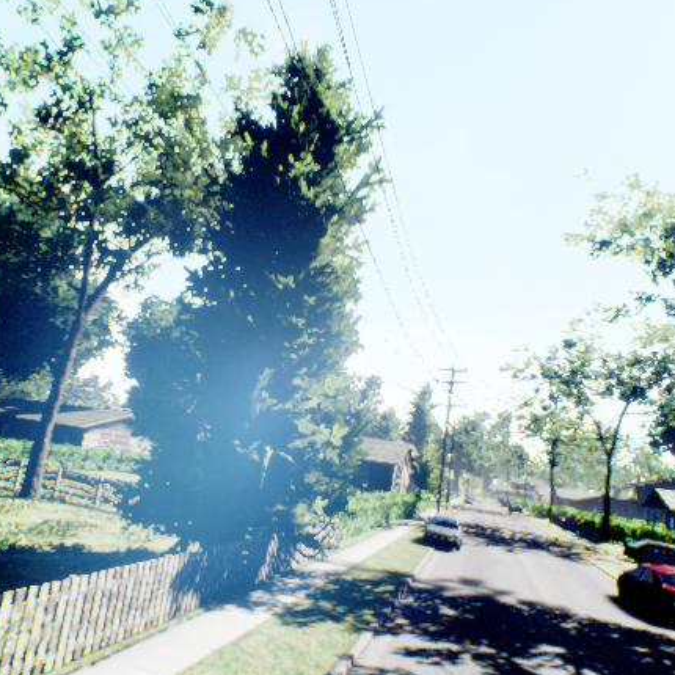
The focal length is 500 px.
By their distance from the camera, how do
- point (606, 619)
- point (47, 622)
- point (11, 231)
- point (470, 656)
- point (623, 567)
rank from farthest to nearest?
point (623, 567)
point (11, 231)
point (606, 619)
point (470, 656)
point (47, 622)

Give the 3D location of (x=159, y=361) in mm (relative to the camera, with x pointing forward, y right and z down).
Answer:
(62634, -22890, 3233)

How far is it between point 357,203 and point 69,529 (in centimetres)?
1440

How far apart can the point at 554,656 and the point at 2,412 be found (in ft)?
188

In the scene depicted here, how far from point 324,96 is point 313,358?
8.06m

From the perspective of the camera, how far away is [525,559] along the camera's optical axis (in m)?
27.5

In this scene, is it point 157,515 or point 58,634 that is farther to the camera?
point 157,515

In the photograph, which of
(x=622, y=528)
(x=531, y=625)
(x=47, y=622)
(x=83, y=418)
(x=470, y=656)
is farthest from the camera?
(x=622, y=528)

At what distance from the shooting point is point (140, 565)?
8.30 meters

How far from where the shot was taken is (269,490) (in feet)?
40.1

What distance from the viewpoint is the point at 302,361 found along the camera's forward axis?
13.8 meters

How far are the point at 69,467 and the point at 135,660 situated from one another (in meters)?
37.0

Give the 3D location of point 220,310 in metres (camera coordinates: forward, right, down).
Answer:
(12.96, -3.08, -0.67)

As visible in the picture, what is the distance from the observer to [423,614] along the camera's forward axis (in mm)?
12831

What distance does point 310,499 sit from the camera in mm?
13099

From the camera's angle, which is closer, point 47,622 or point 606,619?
point 47,622

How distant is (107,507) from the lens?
73.0 feet

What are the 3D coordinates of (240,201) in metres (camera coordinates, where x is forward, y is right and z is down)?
(14.51, -2.81, -3.80)

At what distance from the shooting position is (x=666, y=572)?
17.8 meters

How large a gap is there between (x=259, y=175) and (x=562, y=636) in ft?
48.2

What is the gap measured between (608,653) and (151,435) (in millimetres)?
12372

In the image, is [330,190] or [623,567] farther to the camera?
[623,567]

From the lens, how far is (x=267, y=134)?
15368mm
